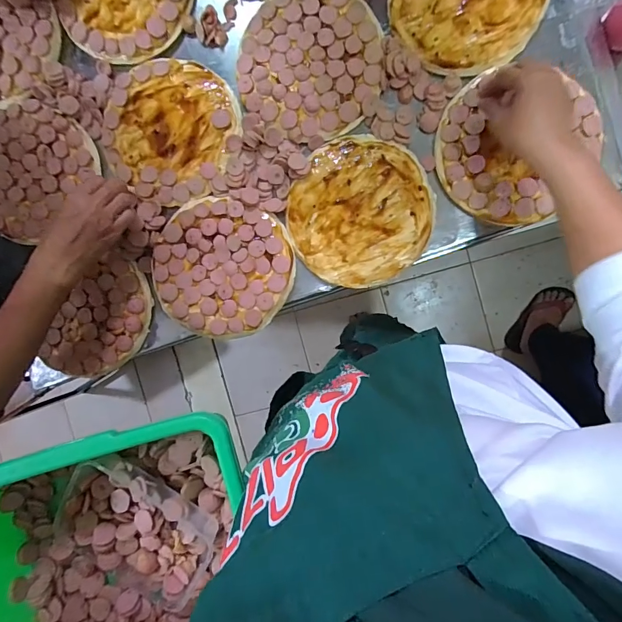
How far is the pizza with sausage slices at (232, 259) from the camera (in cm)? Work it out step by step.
Edges: (151, 268), (296, 268)
Actual size ≈ 20.2 cm
Size in pixels = 296 - 151 = 145 px
Focal length ≈ 400 px
Depth = focal length * actual size / size in pixels = 400 * 20.2 / 145 = 55.7 cm
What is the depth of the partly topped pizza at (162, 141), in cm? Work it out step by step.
Edges: (170, 58), (170, 206)
Actual size ≈ 21.1 cm
Size in pixels = 206 - 58 = 148 px
Depth = focal length * actual size / size in pixels = 400 * 21.1 / 148 = 57.0 cm
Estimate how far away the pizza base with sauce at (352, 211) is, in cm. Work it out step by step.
Edges: (361, 134), (360, 289)
Actual size ≈ 21.0 cm
Size in pixels = sqrt((361 - 360)^2 + (289 - 134)^2) = 155 px
Depth = focal length * actual size / size in pixels = 400 * 21.0 / 155 = 54.2 cm
